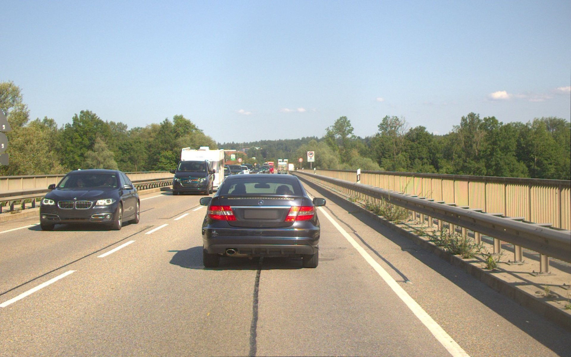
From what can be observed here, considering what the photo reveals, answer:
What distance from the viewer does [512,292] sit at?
1147 centimetres

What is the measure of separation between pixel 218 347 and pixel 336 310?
2.61 meters

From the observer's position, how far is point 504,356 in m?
8.42

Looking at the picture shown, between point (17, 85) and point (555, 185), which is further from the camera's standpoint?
point (17, 85)

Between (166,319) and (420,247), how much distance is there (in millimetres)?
9684

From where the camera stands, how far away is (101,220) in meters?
23.6

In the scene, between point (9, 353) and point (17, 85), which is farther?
point (17, 85)

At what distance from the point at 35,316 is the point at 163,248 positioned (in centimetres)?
910

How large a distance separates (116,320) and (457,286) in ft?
16.0

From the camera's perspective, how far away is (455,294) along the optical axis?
492 inches

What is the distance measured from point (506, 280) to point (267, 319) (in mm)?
3619

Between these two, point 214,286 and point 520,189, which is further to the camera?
point 520,189

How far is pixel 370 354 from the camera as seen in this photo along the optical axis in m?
8.62

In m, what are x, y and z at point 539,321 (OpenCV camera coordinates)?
(2.54, 1.45, 10.11)

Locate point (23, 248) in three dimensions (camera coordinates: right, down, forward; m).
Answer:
(-5.04, 1.42, 19.79)

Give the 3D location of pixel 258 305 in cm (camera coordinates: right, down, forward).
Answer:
(-28, 147, 1155)

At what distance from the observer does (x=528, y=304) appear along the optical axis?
10771 millimetres

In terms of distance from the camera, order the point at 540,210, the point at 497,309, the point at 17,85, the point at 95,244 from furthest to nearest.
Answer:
the point at 17,85 → the point at 95,244 → the point at 540,210 → the point at 497,309

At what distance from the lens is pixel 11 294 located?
12.5 metres

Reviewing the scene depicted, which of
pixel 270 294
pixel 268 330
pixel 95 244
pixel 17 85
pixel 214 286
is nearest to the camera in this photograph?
pixel 268 330

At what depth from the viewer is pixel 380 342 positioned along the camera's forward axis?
29.7 feet

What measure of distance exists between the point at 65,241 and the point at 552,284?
39.7ft

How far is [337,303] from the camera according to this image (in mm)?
11659
